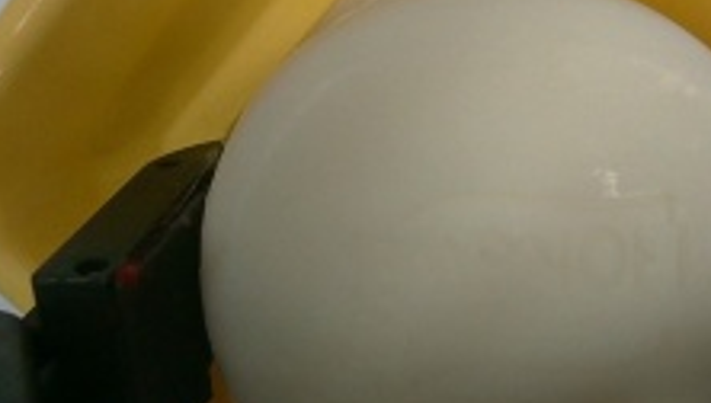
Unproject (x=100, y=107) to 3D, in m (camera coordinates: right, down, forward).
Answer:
(-0.035, -0.013, 0.098)

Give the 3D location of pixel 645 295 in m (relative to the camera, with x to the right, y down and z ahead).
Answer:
(0.029, 0.009, 0.067)

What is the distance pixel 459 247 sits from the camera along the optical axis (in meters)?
0.068

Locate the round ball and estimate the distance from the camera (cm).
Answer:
(504, 263), 6.7 cm

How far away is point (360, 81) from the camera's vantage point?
0.071 metres

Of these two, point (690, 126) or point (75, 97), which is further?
point (75, 97)

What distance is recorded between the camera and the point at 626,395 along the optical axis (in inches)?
2.74

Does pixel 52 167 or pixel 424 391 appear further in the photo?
pixel 52 167

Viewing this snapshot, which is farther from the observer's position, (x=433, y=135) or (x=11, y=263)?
(x=11, y=263)

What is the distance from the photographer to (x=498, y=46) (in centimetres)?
6.8

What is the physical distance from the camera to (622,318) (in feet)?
0.222

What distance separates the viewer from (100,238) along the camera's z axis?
0.076 m

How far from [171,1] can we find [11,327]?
52mm

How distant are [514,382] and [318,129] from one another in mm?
32

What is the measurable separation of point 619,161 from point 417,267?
0.023 meters

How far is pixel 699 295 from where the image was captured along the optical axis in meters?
0.068

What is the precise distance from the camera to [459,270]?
68 mm

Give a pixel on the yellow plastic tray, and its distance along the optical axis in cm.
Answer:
(59, 55), 8.9 cm

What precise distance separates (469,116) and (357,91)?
0.012 metres
